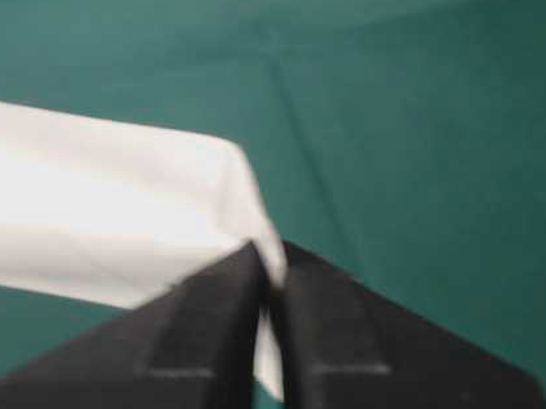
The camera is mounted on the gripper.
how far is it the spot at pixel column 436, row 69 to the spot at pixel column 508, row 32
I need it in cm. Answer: 4.3 cm.
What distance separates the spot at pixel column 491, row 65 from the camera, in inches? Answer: 15.3 in.
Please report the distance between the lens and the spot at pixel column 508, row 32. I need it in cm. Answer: 40.3 cm.
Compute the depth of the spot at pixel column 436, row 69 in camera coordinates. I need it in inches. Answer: 15.3 in.
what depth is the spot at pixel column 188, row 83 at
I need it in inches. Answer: 15.3 in.
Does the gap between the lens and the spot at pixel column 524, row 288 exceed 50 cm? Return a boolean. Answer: False
